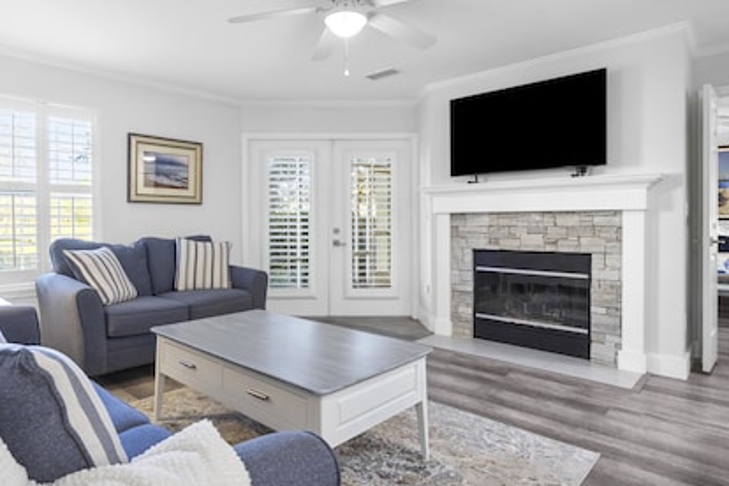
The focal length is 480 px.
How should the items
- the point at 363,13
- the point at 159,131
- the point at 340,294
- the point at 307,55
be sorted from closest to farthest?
the point at 363,13 < the point at 307,55 < the point at 159,131 < the point at 340,294

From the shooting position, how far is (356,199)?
17.2ft

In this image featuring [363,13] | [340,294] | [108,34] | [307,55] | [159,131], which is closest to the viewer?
[363,13]

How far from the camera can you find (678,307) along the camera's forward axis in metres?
3.50

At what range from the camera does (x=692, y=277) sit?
3.91 meters

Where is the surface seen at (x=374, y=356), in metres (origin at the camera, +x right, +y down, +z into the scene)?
(0.03, 0.49, 2.11)

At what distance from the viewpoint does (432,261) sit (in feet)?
15.6

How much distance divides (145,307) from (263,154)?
7.99 ft

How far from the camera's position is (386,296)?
531cm

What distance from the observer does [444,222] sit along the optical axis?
4491 mm

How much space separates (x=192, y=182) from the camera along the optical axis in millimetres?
4648

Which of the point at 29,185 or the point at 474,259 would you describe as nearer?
the point at 29,185

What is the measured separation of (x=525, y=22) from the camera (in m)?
3.16

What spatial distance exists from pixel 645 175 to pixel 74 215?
436 cm

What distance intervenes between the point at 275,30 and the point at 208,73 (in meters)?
1.18

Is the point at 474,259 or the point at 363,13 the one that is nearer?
the point at 363,13

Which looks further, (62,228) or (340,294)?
(340,294)

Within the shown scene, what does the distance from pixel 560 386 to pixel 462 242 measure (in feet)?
5.07

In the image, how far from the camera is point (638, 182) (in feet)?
11.3

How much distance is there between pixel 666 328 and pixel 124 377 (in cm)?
377

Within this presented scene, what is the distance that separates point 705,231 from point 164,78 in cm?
443

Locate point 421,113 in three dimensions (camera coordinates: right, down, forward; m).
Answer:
(0.58, -1.36, 5.00)

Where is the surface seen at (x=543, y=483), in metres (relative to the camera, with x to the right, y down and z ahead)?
(0.72, 0.98, 2.08)
